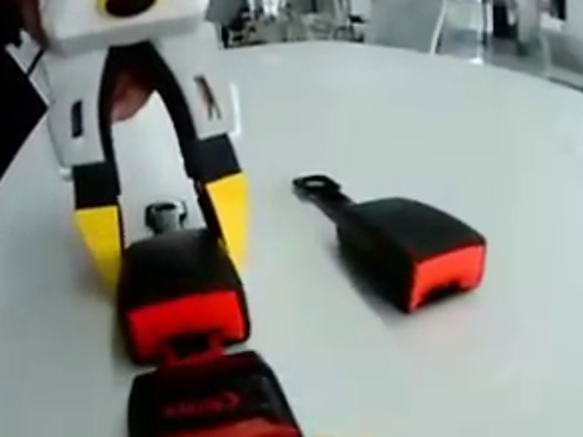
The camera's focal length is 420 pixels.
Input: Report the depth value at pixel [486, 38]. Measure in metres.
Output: 5.332 m
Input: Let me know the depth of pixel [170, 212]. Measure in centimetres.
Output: 26.9 cm
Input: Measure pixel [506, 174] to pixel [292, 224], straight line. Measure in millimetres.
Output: 209 mm
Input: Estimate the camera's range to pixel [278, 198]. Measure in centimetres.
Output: 29.5 cm
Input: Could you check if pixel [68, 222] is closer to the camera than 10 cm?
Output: no
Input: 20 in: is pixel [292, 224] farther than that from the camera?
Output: no
